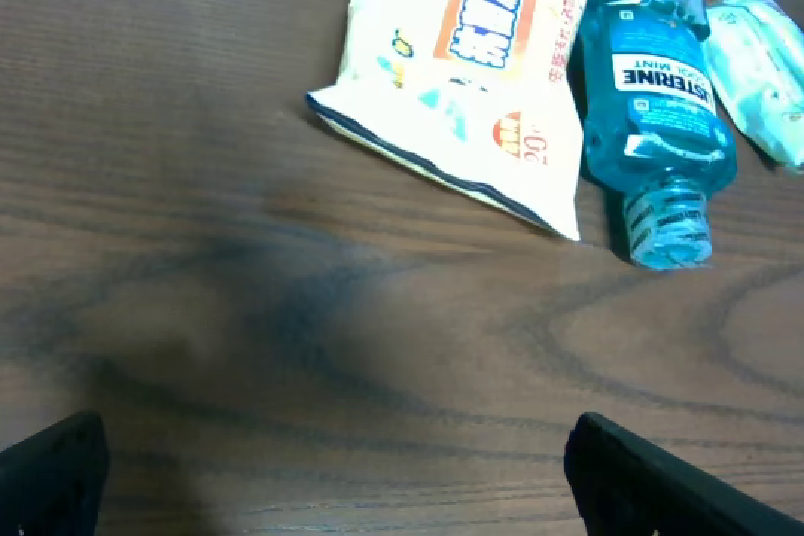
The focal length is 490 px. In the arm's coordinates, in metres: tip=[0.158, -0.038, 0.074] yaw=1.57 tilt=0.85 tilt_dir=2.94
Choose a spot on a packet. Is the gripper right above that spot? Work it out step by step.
Packet: at (447, 96)
Spot straight below the gripper: (277, 447)
Gap right in the image ≈ 0.063 m
Gap up in the image ≈ 0.142 m
Image right, in the arm's axes = (cos(yaw), sin(yaw)) = (cos(1.57), sin(1.57)) = (0.001, 1.000)
Image up, in the arm's axes = (-sin(yaw), cos(yaw)) = (-1.000, 0.001)
Move = gap right × image right + gap up × image up = 0.063 × (0.001, 1.000) + 0.142 × (-1.000, 0.001) = (-0.142, 0.063) m
New position = tip + move = (0.158, -0.038) + (-0.142, 0.063) = (0.016, 0.025) m
Length of the move = √((-0.142)² + 0.063²) = 0.155 m
Lined up (within 0.02 m)? 0.155 ≥ 0.02, so no
